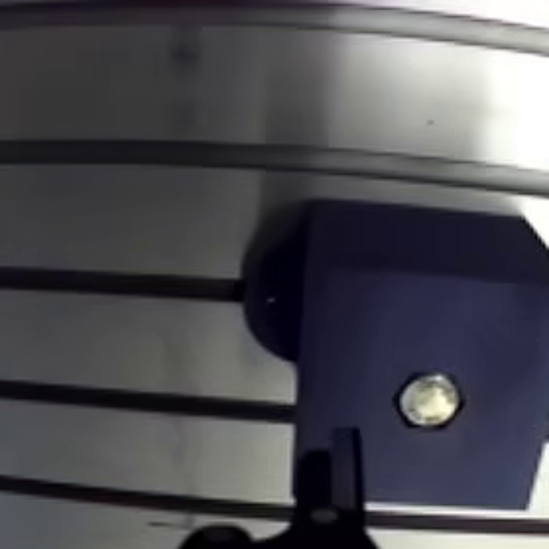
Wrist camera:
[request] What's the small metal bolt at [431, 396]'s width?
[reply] Around 1.8 cm
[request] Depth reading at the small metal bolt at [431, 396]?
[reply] Around 20.9 cm
